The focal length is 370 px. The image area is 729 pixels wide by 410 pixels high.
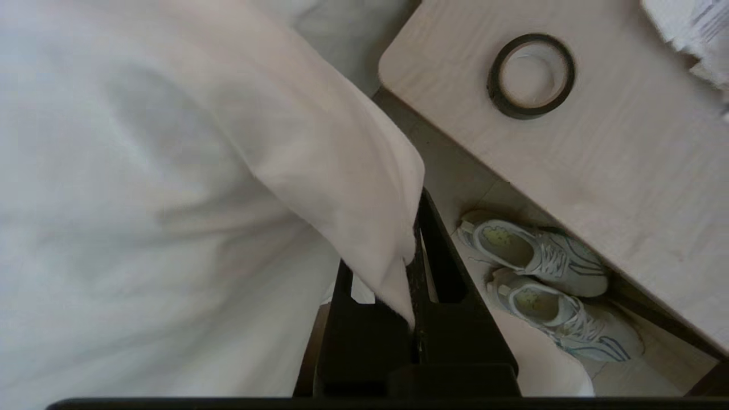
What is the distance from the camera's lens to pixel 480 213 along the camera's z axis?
0.849 m

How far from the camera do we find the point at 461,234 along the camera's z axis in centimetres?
85.5

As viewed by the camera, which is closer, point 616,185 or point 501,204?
point 616,185

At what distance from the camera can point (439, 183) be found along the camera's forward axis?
86.3cm

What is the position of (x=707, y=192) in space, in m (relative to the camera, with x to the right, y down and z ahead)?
(0.274, -0.011, 0.292)

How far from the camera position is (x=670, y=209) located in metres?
0.295

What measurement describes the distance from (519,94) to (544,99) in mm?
21

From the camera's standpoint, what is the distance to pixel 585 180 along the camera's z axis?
0.301 metres

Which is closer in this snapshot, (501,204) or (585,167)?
(585,167)

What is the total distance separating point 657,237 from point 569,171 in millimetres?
88

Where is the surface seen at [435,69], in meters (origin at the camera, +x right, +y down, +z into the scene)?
(0.056, -0.111, 0.297)

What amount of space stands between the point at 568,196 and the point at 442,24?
0.174 metres

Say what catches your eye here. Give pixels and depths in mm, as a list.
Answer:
- pale wooden table (597, 171): 300 mm

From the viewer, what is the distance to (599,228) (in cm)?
30.0

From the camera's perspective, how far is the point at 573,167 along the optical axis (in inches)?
11.83

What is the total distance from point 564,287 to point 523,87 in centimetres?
66.0

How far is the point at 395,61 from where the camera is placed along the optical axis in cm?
29.9
